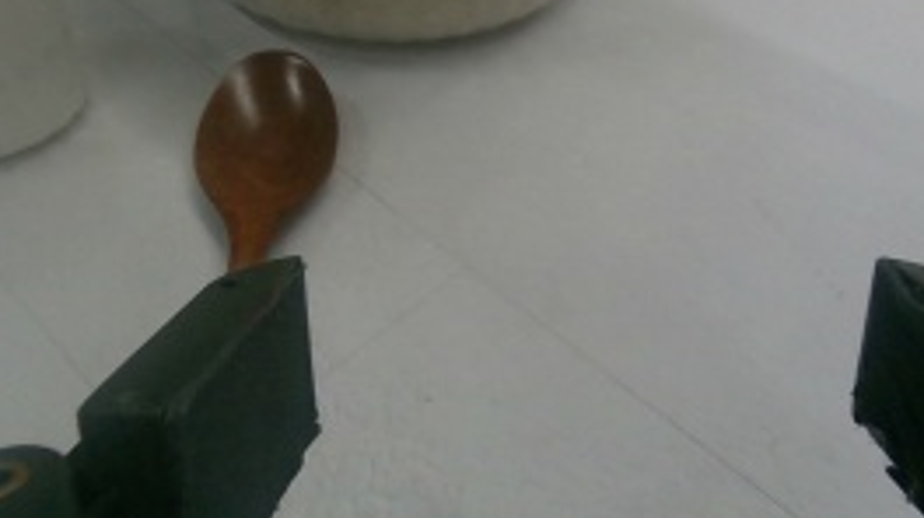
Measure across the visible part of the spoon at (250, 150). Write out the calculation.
Actual size ≈ 4.0 cm
Edge pixels: (204, 114), (308, 196)
Size in pixels = sqrt((308 - 204)^2 + (196 - 114)^2) = 132 px
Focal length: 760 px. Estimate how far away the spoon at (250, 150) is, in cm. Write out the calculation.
Distance = focal length * actual size / size in pixels = 760 * 4.0 / 132 = 23.0 cm
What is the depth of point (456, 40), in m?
0.29
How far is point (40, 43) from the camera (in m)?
0.21
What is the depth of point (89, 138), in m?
0.24
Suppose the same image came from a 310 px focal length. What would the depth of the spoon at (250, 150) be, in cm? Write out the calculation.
Distance = focal length * actual size / size in pixels = 310 * 4.0 / 132 = 9.4 cm
